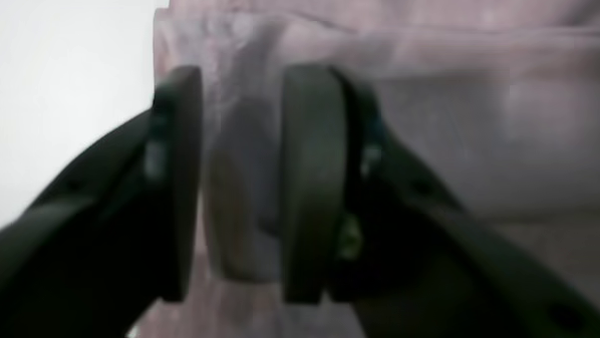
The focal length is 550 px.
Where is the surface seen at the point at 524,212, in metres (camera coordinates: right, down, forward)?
(0.062, 0.012, 0.157)

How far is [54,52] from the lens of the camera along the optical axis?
16.9cm

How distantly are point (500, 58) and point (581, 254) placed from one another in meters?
0.059

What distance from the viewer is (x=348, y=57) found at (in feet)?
0.522

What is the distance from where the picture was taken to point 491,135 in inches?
6.11

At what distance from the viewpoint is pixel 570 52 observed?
0.159 meters

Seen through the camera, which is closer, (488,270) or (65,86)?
(488,270)

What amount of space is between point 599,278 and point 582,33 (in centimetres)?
6.9

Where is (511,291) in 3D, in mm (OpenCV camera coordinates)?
(24, 14, 66)

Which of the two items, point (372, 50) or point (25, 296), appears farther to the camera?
point (372, 50)

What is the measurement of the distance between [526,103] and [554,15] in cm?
2.8

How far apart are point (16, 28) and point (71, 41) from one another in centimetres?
2.0

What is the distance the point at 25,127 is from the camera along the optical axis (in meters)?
0.173

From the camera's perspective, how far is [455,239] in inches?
2.93

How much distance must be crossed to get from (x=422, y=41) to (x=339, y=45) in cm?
2.4

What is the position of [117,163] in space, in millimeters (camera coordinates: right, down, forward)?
(-30, -1, 87)

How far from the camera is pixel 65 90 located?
171 millimetres

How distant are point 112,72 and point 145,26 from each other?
0.018 m

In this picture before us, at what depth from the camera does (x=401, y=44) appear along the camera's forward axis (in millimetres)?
160

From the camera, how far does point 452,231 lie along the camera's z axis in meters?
0.076

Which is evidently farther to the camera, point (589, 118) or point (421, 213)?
point (589, 118)
